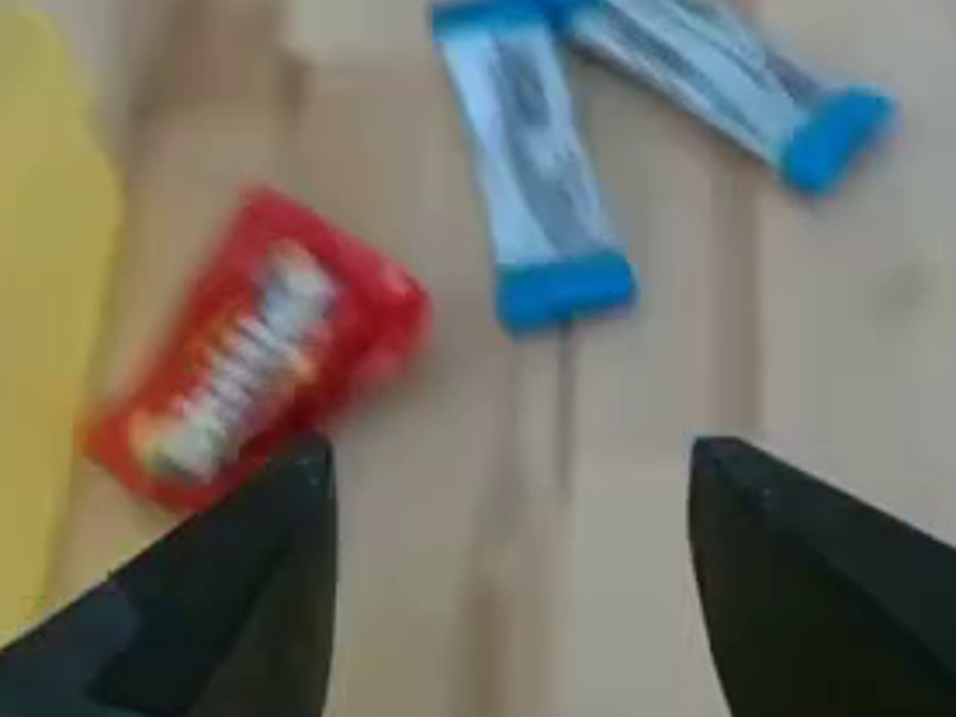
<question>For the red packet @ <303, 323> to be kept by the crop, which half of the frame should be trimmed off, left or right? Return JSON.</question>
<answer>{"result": "right"}</answer>
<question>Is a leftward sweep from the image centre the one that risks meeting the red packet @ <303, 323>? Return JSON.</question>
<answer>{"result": "yes"}</answer>
